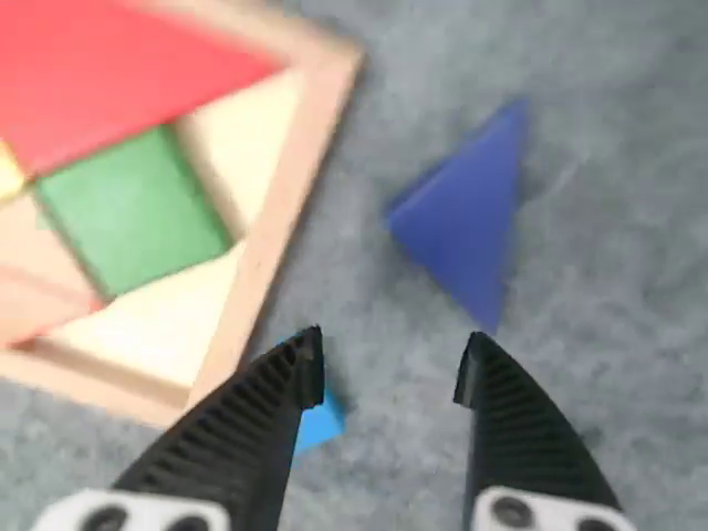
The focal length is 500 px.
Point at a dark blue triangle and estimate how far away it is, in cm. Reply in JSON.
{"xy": [465, 227], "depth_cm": 13.0}
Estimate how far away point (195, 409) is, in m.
0.095
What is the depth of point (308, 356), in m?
0.112
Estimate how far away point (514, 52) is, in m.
0.124
